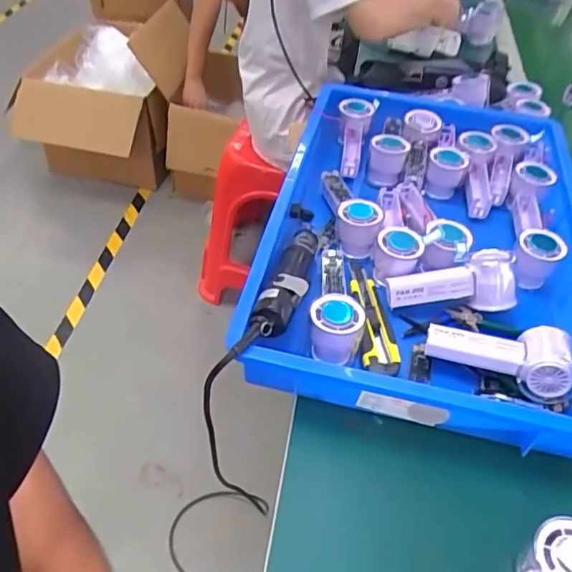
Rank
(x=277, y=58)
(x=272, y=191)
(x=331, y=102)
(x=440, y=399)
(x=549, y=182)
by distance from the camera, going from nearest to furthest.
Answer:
(x=440, y=399) < (x=549, y=182) < (x=331, y=102) < (x=277, y=58) < (x=272, y=191)

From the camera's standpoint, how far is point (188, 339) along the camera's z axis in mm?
1831

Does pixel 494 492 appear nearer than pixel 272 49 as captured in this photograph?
Yes

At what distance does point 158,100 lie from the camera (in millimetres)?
2029

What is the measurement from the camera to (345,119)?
891 millimetres

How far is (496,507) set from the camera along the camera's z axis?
48.3 centimetres

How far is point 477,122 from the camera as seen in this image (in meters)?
0.862

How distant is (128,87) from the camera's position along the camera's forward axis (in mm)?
2278

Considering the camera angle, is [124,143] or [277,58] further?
[124,143]

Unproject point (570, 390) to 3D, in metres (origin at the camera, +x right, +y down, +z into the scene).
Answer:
(0.282, 0.104, 0.543)

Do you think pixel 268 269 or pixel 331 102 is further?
pixel 331 102

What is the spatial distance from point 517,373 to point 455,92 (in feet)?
1.880

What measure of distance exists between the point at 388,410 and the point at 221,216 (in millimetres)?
1196

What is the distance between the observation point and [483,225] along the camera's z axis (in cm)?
79.7

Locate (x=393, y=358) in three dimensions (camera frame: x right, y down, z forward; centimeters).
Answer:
(11.6, 7.8, 58.9)

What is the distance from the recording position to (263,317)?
0.524 meters

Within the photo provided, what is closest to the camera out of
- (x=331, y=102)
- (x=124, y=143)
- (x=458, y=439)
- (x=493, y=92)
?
(x=458, y=439)

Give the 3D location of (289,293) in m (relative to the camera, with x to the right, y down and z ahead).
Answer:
(0.003, 0.008, 0.555)

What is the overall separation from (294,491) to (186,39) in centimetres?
219.3

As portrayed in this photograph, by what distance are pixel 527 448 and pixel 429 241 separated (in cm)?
25.3

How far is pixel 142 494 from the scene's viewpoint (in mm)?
1268

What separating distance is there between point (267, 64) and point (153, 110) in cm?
93.2

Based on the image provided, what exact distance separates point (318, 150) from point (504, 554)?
0.711 m
